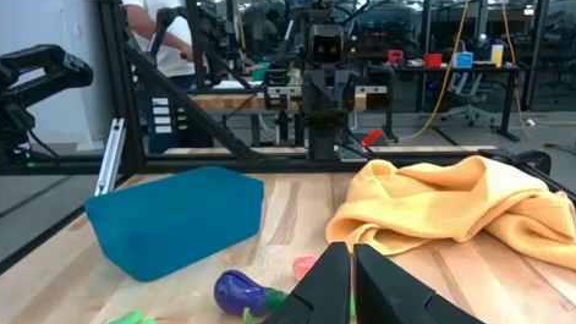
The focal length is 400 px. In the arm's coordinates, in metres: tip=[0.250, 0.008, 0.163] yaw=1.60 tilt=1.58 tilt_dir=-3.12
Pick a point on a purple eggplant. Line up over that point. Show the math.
Purple eggplant: pixel (239, 292)
Spot straight below the gripper: below the picture
Gap right in the picture: about -0.086 m
Gap up in the picture: about 0.211 m
Picture right, in the arm's axes = (cos(yaw), sin(yaw)) = (cos(1.60), sin(1.60)) = (-0.029, 1.000)
Picture up, in the arm's axes = (-sin(yaw), cos(yaw)) = (-1.000, -0.029)
Move = gap right * picture right + gap up * picture up = -0.086 * (-0.029, 1.000) + 0.211 * (-1.000, -0.029) = (-0.209, -0.092) m
Target = tip + move = (0.250, 0.008) + (-0.209, -0.092) = (0.041, -0.084) m
Length of the move = sqrt((-0.209)^2 + (-0.092)^2) = 0.228 m
Already lined up (within 0.02 m)? 0.228 >= 0.02, so no
